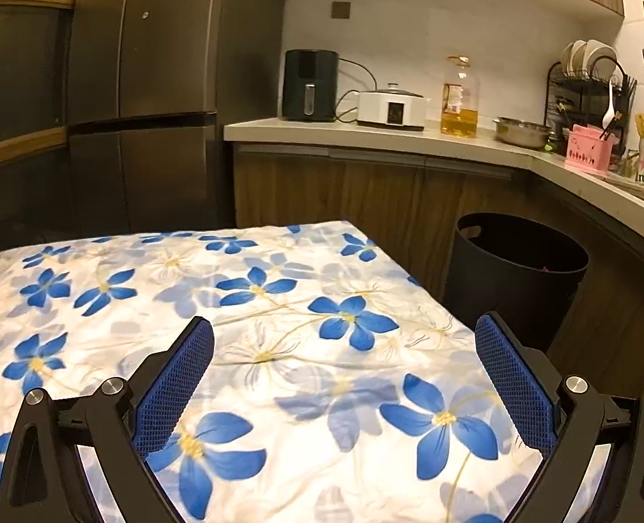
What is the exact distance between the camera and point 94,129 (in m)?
0.893

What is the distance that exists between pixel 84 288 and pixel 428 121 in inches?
56.02

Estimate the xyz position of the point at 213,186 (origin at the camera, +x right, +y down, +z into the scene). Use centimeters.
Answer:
(-34.1, -22.7, 95.4)

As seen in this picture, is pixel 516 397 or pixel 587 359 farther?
pixel 587 359

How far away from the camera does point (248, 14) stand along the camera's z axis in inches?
34.04

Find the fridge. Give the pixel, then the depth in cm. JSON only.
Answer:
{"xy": [147, 51], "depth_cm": 73.5}

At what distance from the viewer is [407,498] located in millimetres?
184

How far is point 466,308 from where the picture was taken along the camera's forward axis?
1.369 feet

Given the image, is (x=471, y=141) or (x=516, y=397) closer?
(x=516, y=397)

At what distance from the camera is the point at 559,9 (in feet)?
2.740

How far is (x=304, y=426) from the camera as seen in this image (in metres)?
0.238

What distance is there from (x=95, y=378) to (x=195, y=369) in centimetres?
23.1

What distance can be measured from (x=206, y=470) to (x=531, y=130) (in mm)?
1427

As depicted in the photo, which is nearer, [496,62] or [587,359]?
[587,359]

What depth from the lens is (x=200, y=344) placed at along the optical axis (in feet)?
0.347

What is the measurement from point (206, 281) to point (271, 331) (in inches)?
5.23

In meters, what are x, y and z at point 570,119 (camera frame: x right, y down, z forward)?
(1.105, -0.609, 1.017)

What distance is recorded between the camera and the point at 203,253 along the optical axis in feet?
1.567

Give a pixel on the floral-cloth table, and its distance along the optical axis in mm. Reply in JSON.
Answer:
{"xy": [243, 316], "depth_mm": 350}
